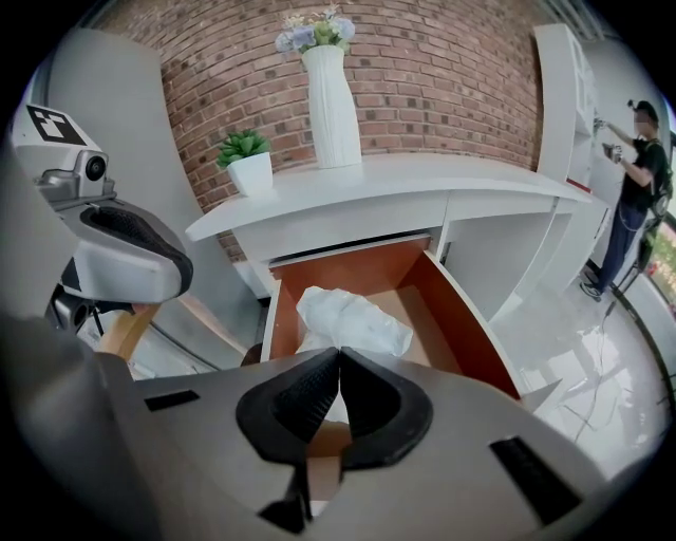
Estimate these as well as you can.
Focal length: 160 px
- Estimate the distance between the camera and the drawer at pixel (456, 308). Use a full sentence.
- The drawer at pixel (456, 308) has a depth from the camera of 21.3 cm.
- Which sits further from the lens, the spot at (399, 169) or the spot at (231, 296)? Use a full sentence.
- In this photo, of the spot at (231, 296) and the spot at (399, 169), the more distant one is the spot at (231, 296).
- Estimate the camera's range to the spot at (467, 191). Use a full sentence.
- The spot at (467, 191) appears at a camera distance of 19.7 cm.
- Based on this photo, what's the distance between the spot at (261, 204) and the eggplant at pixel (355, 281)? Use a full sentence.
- I can't spot any eggplant.
